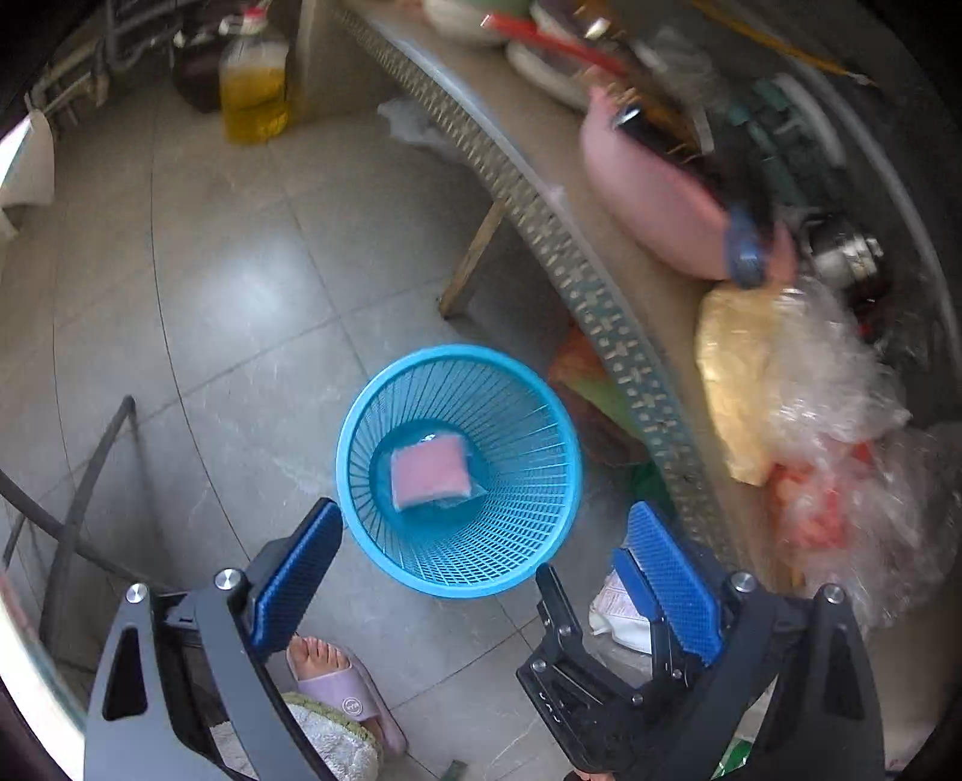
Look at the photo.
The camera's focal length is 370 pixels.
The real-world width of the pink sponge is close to 103 mm.
